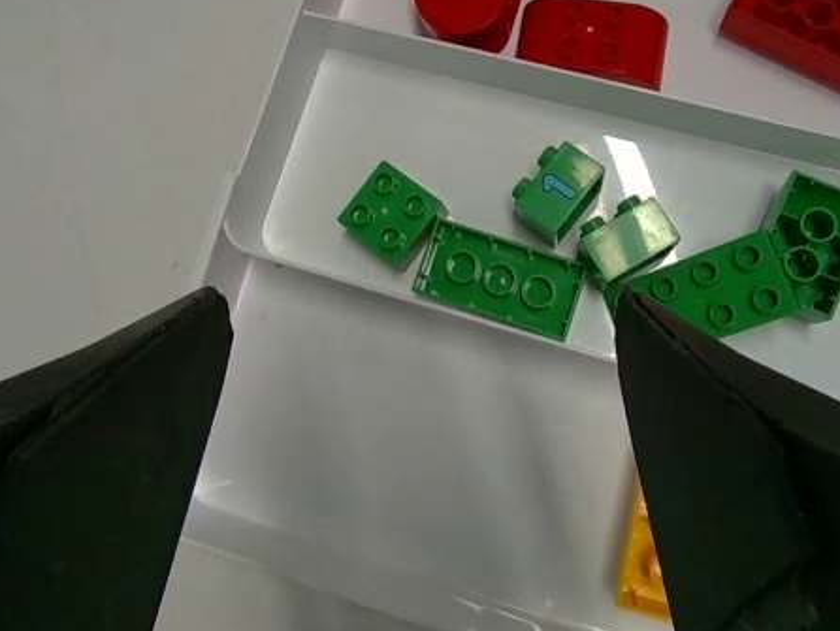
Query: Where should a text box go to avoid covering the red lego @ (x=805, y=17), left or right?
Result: left
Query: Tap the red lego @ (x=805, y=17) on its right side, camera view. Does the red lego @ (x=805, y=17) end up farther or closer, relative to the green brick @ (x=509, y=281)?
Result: closer
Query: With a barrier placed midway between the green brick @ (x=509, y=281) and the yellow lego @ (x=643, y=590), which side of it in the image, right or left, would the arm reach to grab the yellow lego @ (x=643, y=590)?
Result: right
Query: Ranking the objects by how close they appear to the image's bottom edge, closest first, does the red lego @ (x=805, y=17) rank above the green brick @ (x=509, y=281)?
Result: no
